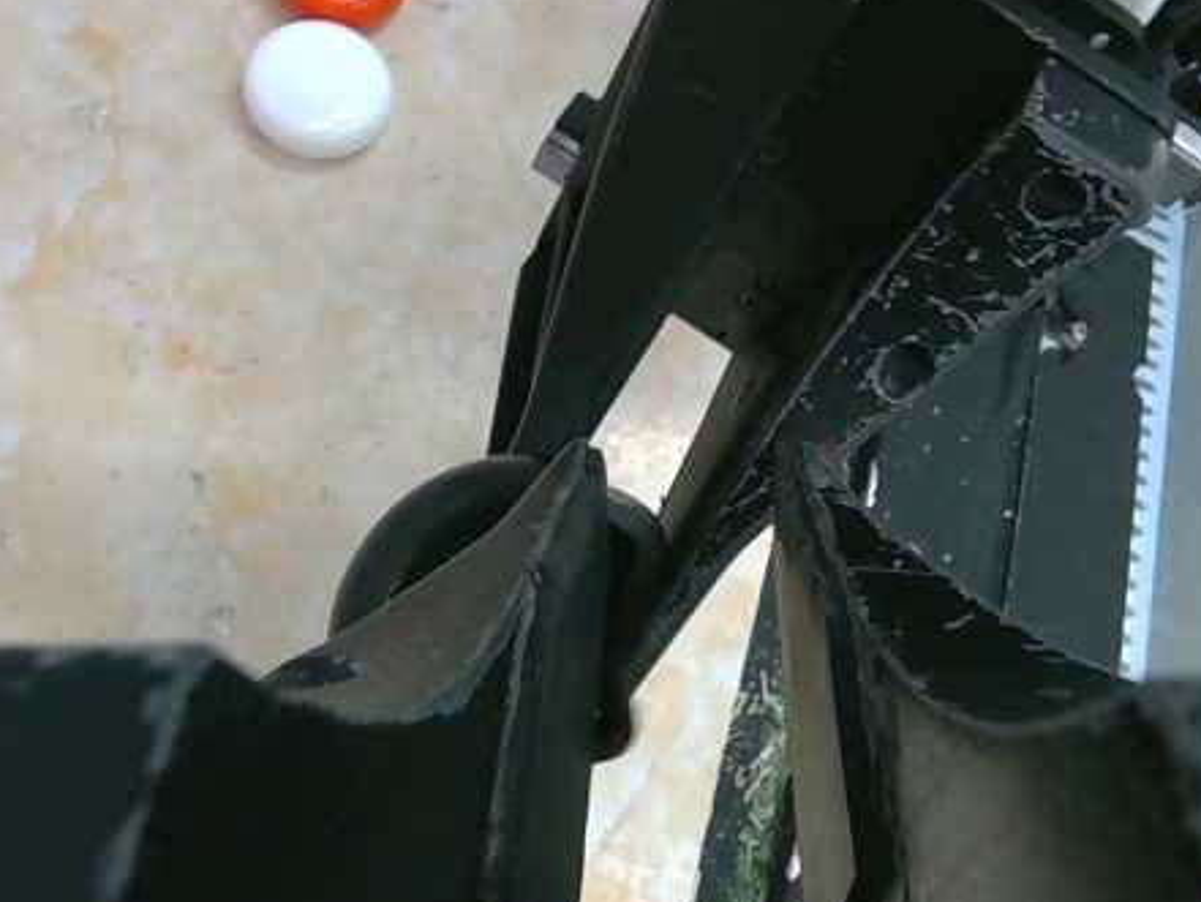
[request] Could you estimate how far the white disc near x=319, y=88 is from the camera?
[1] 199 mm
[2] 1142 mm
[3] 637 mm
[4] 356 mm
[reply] [4]
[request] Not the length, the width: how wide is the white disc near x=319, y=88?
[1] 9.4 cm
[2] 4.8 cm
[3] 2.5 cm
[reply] [2]
